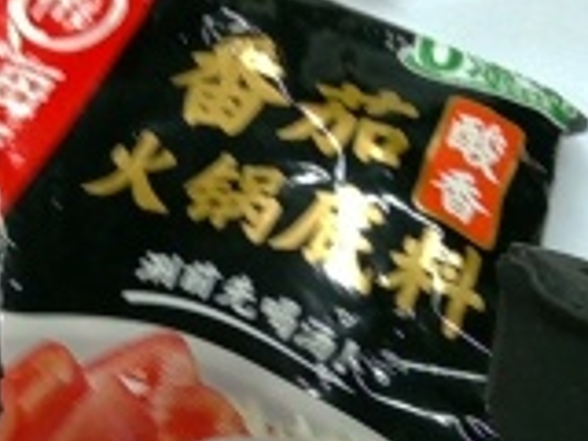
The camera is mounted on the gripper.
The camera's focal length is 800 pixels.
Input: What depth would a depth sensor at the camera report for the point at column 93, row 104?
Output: ~16.3 centimeters
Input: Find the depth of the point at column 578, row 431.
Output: ~8.6 centimeters
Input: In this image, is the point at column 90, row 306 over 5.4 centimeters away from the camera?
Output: yep
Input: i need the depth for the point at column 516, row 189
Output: ~16.5 centimeters
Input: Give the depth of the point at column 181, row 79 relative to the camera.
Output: ~16.4 centimeters
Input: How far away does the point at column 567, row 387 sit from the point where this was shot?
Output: ~8.8 centimeters
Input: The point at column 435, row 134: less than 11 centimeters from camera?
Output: nope
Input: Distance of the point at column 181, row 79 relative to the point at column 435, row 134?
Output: ~5.2 centimeters
